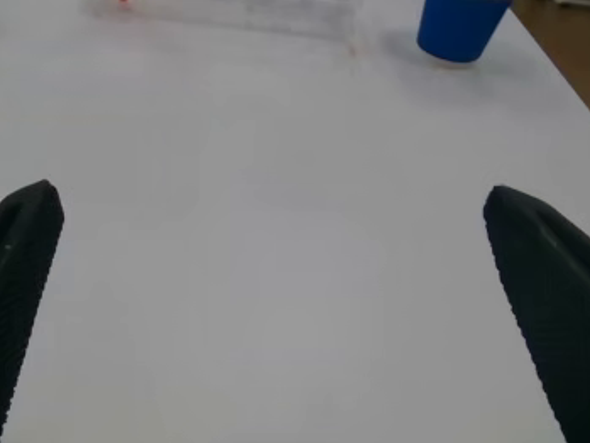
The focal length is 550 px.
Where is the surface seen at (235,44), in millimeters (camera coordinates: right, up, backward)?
(-53, 156, -483)

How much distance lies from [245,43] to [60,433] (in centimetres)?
36.8

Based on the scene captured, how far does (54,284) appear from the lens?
10.53 inches

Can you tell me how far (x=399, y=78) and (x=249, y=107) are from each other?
145 millimetres

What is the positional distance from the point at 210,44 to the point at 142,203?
211mm

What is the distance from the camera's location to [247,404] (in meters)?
0.24

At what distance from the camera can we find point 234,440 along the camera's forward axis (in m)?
0.23

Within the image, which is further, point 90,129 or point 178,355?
point 90,129

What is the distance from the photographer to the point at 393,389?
26.5 centimetres

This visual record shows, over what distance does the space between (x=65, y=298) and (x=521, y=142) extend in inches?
13.86

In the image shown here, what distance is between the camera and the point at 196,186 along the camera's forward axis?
340 millimetres

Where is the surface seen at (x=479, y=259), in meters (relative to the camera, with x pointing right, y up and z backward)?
(0.108, -0.023, -0.340)

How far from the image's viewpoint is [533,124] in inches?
18.26

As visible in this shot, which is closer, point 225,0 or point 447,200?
point 447,200

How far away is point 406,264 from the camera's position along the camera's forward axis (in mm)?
326

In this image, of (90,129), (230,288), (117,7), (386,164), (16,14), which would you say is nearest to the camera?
(230,288)

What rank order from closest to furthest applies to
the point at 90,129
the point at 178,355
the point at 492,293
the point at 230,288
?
the point at 178,355 → the point at 230,288 → the point at 492,293 → the point at 90,129

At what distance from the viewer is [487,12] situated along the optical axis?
0.47 meters

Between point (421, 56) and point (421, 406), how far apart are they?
35.5cm

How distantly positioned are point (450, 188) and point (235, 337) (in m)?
0.19

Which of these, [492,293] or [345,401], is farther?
[492,293]

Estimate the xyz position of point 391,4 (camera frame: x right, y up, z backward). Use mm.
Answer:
(100, 231, -599)

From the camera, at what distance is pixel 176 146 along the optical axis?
0.37 metres
